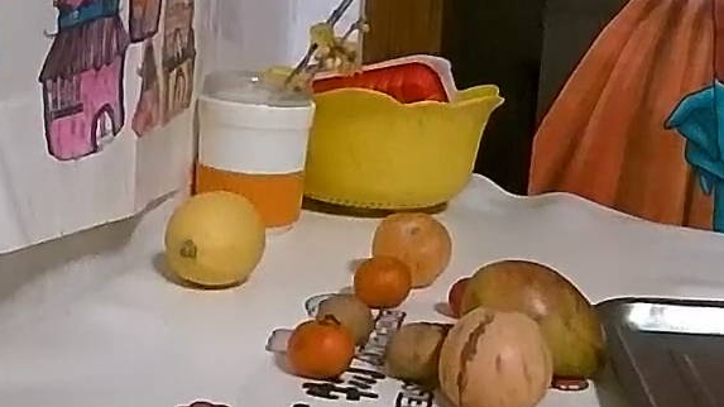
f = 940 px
- Looking at the picture, what's the actual width of the lemon near 215,238 in inches? Answer in JSON.
- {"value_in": 2.3}
- Please report the distance between the lens and the lemon near 215,238. Report lengths in inches. Answer in JSON.
- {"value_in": 20.3}
- What's the z-distance of the yellow plastic bowl near 384,152 from the camera in inches? Answer in JSON.
- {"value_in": 27.6}
